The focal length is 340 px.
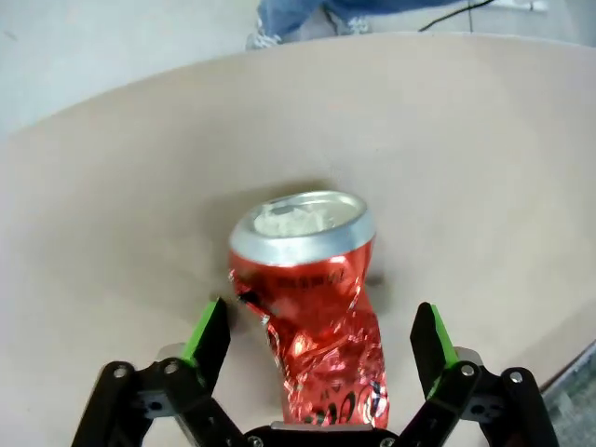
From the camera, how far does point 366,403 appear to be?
0.394 ft

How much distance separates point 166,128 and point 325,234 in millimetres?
76

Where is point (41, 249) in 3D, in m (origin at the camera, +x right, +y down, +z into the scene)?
(-0.119, 0.010, 0.124)

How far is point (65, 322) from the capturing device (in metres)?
0.14

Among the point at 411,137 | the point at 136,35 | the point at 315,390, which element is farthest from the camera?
the point at 136,35

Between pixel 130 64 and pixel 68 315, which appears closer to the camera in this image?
pixel 68 315

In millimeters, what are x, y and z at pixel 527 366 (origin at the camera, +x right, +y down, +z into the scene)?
(198, 119, 227)

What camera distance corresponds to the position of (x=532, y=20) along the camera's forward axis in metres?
0.96

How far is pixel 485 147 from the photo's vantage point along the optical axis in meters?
0.15

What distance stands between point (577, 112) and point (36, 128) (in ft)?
1.00

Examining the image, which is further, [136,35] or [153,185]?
[136,35]

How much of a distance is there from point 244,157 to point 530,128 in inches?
6.25

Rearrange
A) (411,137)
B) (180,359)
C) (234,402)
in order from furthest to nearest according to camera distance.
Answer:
(234,402) → (411,137) → (180,359)

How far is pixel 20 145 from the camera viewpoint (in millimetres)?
110

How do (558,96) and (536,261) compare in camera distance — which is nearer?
(558,96)

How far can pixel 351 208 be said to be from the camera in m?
0.12

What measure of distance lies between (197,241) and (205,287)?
2.2 centimetres

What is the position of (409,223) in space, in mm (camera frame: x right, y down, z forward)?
(53, -2, 157)

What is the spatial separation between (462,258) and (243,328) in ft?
0.40

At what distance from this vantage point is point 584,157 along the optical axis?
172mm

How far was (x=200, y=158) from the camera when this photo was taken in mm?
130

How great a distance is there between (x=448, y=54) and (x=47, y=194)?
0.20 m

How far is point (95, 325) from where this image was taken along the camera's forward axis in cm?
14.0
